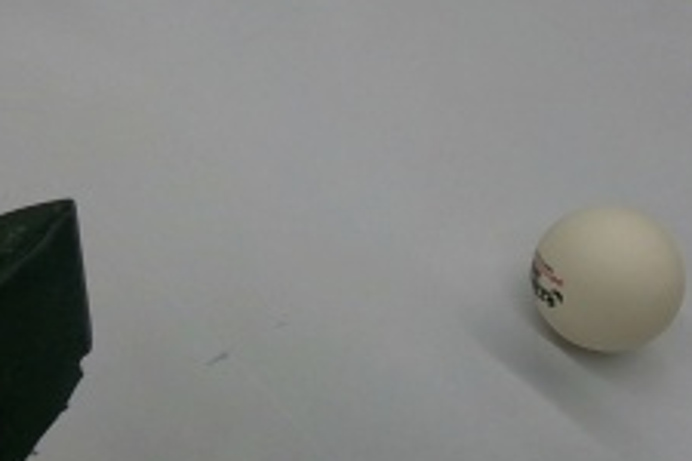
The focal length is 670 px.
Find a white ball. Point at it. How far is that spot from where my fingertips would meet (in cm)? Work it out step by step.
Where the fingertips would meet: pixel (405, 222), depth: about 11.2 cm
White ball: pixel (610, 262), depth: about 16.9 cm
Forward = object depth - fingertip depth = 16.9 - 11.2 = 5.7 cm
Right of the fingertips: about 5.6 cm
Down from the fingertips: about 1.4 cm
Distance = sqrt(forward^2 + right^2 + down^2) = sqrt(5.7^2 + 5.6^2 + 1.4^2) = 8.1 cm
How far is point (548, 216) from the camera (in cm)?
22.9
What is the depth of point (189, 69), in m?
0.26
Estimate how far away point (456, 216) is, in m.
0.22
